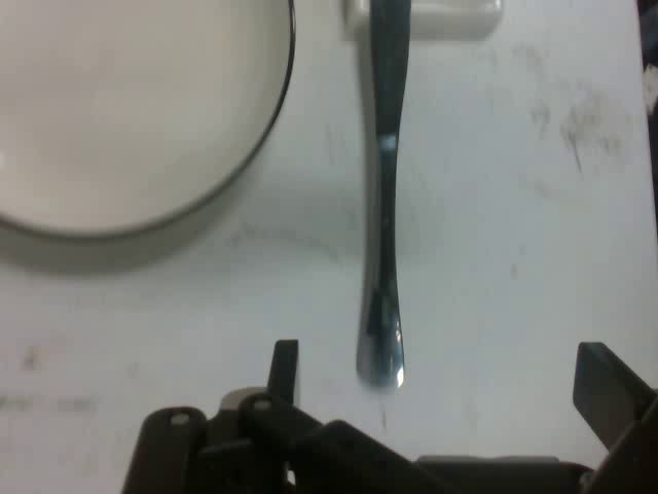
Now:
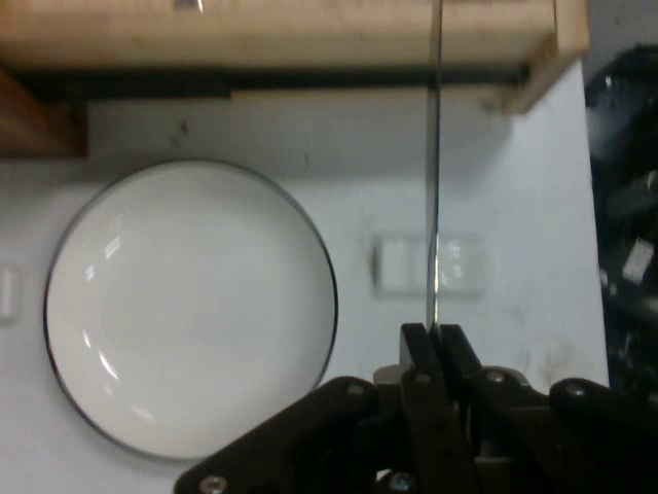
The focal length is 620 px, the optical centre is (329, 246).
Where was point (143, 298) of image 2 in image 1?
[24, 34]
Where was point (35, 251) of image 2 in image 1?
out of view
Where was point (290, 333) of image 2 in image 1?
[231, 83]
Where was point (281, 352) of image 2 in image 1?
[219, 108]
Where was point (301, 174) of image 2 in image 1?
out of view
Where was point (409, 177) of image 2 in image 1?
out of view
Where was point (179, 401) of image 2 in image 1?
[79, 171]
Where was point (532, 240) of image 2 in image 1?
out of view
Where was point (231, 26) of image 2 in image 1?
out of view
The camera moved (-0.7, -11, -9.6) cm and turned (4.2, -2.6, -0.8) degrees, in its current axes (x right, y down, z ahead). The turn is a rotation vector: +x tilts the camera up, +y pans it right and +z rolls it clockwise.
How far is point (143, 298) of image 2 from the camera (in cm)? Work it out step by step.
Match in image 1: (24, 34)
Lens distortion: small
Without the rotation = (24, 34) rotated by (-4.2, 2.6, 0.8) degrees = (67, 84)
Disparity in y = 84 - 298 = -214 px
Pixels from centre = 84 - 246 = -162 px
Depth = (focal length * move down - pixels from centre * move ahead) / disparity = (620 * (-11) - (-162) * (-9.6)) / (-214) = (-6820 - 1555.2) / (-214) = -8375.2 / (-214) = 39.1 cm
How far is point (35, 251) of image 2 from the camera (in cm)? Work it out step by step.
Match in image 1: out of view, so can't triangulate
Depth ≈ 40.2 cm
